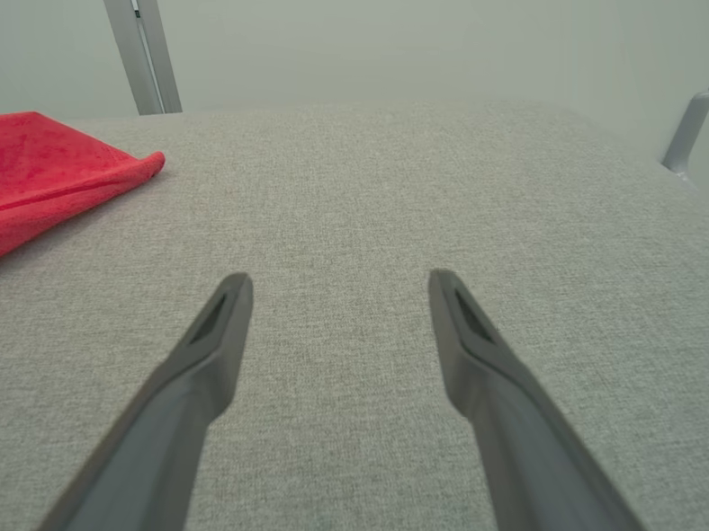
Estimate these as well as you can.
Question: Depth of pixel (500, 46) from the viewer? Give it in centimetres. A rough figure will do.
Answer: I'd estimate 74 centimetres.

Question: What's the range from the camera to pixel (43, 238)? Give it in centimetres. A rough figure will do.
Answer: Roughly 25 centimetres from the viewpoint.

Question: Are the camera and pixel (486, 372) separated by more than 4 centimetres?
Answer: yes

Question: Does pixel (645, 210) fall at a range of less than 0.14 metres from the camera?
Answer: no

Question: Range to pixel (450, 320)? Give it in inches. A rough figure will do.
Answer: About 4 inches.

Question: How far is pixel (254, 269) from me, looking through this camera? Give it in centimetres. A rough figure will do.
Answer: About 24 centimetres.

